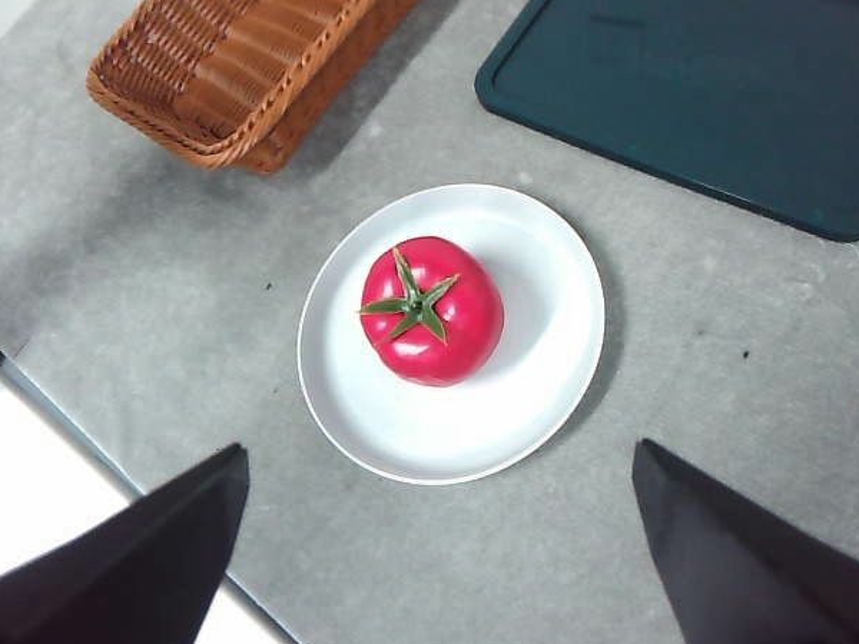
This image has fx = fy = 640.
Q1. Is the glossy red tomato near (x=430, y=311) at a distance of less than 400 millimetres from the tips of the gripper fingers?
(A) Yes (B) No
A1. A

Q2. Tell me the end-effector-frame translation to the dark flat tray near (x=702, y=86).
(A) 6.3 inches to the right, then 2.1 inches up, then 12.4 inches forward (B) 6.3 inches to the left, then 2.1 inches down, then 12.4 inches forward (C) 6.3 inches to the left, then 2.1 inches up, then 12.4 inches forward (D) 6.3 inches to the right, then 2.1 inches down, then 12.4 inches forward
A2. A

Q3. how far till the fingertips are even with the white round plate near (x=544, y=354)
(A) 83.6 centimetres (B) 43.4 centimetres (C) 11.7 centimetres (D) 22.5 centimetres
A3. D

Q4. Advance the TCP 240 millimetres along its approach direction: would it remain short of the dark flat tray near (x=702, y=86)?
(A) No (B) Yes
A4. B

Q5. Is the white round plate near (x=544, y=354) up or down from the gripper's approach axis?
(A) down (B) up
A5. A

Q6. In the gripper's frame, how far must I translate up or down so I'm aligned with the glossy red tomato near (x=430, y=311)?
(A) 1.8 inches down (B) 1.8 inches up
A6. A

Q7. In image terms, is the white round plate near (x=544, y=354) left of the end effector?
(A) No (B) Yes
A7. A

